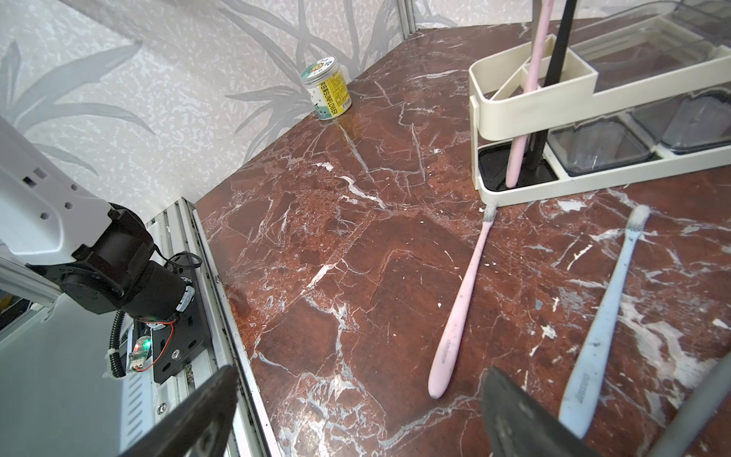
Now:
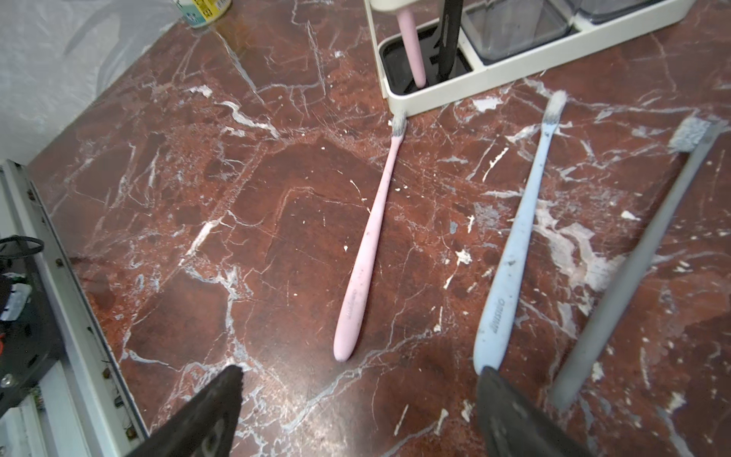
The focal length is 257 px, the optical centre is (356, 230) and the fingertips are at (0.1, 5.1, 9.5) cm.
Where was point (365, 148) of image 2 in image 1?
[458, 227]
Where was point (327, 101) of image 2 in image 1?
[426, 186]
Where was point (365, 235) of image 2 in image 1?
[458, 297]
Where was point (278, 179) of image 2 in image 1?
[383, 241]
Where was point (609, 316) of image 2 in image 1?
[699, 412]
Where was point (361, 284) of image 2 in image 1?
[454, 337]
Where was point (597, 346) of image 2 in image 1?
[687, 437]
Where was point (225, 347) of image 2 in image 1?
[334, 365]
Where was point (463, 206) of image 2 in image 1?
[548, 288]
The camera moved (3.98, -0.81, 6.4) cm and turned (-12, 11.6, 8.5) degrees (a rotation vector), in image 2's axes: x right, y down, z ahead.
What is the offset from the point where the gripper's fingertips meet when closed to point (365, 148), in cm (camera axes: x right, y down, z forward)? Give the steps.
Match in image 1: (458, 227)
Lens distortion: small
With the camera's turn undone = (458, 227) rotated by (12, -11.6, -8.5) degrees = (398, 163)
Shift in x = 398 - 365 = 33 px
Pixels from centre = 398 - 356 = 42 px
Depth = (focal length · move right - pixels from centre · move ahead) / shift = (257 · 3.98 - 42 · 6.4) / 33 = (1022.86 - 268.8) / 33 = 754.06 / 33 = 22.9 cm
Right of the camera ≈ 0.8 cm
Down from the camera ≈ -6.8 cm
From the fingertips = (right, down, depth) - fingertips = (0.8, -6.8, 22.9) - (0.1, 5.1, 9.5) = (0.7, -11.9, 13.4) cm
Would the fingertips close on that exact spot? no
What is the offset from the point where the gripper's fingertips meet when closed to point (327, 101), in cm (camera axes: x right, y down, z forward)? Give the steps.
Match in image 1: (426, 186)
Lens distortion: small
With the camera's turn undone = (426, 186) rotated by (12, -11.6, -8.5) degrees = (363, 124)
Shift in x = 363 - 327 = 36 px
Pixels from centre = 363 - 356 = 7 px
Depth = (focal length · move right - pixels from centre · move ahead) / shift = (257 · 3.98 - 7 · 6.4) / 36 = (1022.86 - 44.8) / 36 = 978.06 / 36 = 27.2 cm
Right of the camera ≈ -3.1 cm
Down from the camera ≈ -12.7 cm
From the fingertips = (right, down, depth) - fingertips = (-3.1, -12.7, 27.2) - (0.1, 5.1, 9.5) = (-3.2, -17.8, 17.7) cm
Would the fingertips close on that exact spot? no
